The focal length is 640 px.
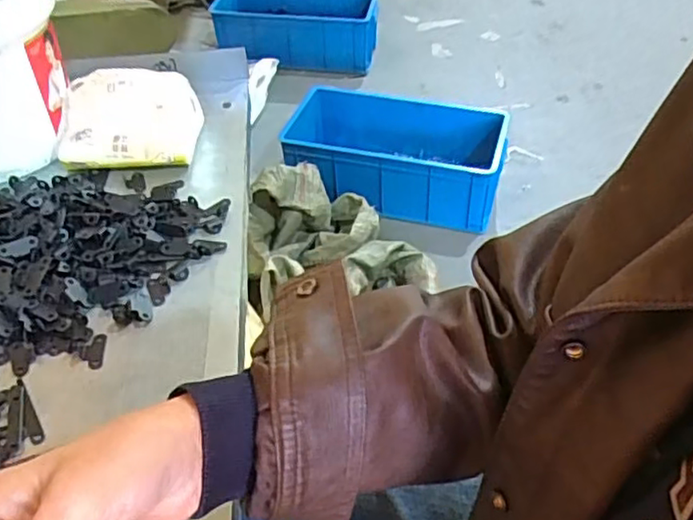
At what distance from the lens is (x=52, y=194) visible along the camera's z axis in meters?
0.57

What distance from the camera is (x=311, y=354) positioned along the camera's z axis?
0.974ft

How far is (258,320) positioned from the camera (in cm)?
141.9

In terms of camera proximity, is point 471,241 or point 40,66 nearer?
point 40,66

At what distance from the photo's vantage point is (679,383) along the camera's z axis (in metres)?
0.22

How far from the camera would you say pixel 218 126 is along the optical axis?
671 millimetres

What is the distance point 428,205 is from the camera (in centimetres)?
174.3

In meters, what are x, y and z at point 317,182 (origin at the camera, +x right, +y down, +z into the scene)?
(-0.072, -0.193, 1.566)

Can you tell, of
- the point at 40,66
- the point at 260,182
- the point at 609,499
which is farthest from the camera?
the point at 260,182

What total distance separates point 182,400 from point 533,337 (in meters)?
0.17

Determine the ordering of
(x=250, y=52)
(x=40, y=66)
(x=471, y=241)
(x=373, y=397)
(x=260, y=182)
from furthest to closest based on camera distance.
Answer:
(x=250, y=52), (x=471, y=241), (x=260, y=182), (x=40, y=66), (x=373, y=397)

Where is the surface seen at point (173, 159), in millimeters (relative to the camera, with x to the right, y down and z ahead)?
(-163, -95, 602)

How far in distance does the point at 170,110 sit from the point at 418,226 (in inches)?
49.11

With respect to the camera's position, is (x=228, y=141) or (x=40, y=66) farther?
(x=228, y=141)

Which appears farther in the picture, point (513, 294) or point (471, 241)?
point (471, 241)

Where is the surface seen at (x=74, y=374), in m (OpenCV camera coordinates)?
(-0.189, 0.079, 0.448)

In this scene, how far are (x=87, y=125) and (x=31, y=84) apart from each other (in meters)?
0.06

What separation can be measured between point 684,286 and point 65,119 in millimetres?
568

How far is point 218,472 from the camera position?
0.28 meters

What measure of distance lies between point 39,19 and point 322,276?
41.5 centimetres

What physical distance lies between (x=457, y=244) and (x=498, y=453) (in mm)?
1499

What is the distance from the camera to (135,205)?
0.55 meters

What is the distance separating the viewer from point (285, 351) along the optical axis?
0.978ft
